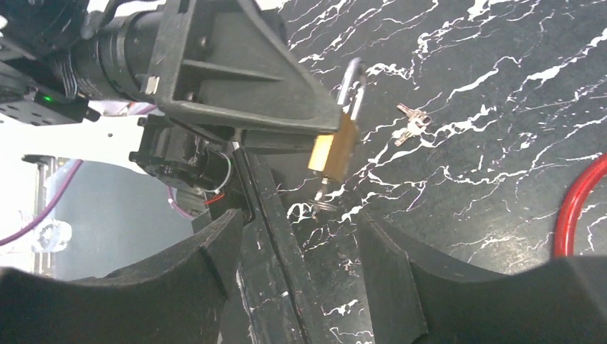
Give me the depth of the spot at pixel 550,193. [centimetres]
=> The camera is 30.1 cm from the spot at pixel 550,193.
How far away from the viewer does the spot at pixel 570,56 sit in centimetres?
=> The camera is 32.8 cm from the spot at pixel 570,56.
Between the spot at pixel 314,228 and the spot at pixel 39,230, what's closest to the camera?
=> The spot at pixel 314,228 is closer to the camera.
Looking at this photo, what's the depth of the spot at pixel 164,281 in centimetres?
=> Close to 7.2 cm.
Depth to the spot at pixel 411,199, please. [centimetres]
=> Depth: 35.9 cm.
Please report the distance between the lens and the spot at pixel 256,290. [centimetres]
=> It's roughly 41.7 cm from the lens.
